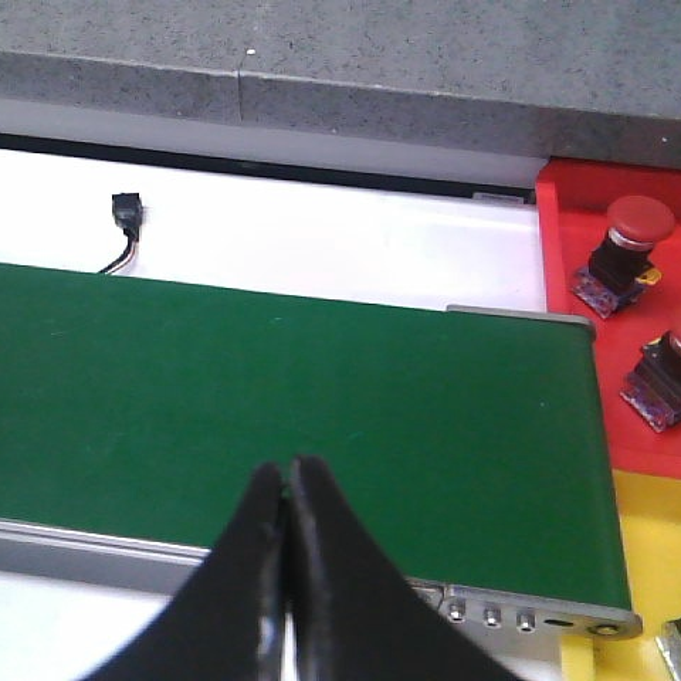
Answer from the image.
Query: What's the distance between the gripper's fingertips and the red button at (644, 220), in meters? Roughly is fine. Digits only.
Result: 0.37
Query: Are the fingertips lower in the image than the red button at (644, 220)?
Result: yes
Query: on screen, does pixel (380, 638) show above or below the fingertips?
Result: below
